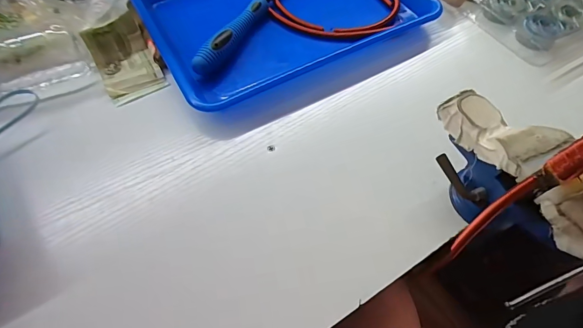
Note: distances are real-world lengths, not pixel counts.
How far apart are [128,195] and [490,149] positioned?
0.326m

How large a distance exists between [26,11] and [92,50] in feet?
0.230

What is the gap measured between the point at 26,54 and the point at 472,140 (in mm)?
487

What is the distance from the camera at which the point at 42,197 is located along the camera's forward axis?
39.0cm

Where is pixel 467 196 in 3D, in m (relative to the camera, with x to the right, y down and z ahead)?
(0.150, 0.028, 0.298)

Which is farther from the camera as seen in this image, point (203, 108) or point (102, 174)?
point (102, 174)

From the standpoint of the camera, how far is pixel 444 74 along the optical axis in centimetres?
40.6

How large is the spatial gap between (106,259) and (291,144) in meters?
0.215

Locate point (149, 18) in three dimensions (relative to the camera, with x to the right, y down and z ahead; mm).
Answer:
(-175, -179, 441)

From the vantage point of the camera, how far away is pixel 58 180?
1.374 ft

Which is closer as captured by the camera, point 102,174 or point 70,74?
point 70,74

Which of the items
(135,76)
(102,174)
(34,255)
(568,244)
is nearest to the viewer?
(568,244)

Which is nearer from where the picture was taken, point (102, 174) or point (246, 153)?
point (246, 153)

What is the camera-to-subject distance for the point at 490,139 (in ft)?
0.903

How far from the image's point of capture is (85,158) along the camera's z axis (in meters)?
0.461

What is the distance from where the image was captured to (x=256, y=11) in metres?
0.441

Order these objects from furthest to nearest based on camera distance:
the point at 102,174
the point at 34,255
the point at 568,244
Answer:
the point at 102,174
the point at 34,255
the point at 568,244

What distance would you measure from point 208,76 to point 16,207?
0.755ft

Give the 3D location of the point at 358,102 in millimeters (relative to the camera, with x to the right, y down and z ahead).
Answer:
(75, -70, 396)

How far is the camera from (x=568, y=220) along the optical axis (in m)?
0.226

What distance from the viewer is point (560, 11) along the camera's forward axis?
1.425ft

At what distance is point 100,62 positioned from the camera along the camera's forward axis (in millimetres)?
441

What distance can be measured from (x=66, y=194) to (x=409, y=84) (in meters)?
0.414
